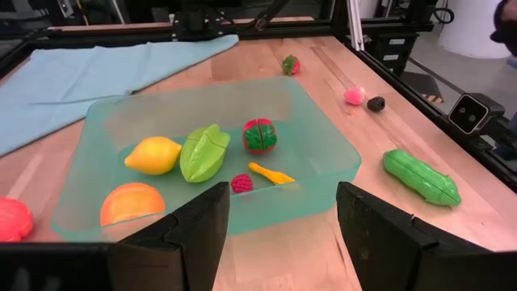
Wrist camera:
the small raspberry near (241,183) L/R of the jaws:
left
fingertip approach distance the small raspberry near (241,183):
14.6 cm
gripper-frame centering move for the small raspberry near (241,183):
left: 3.1 cm; down: 7.2 cm
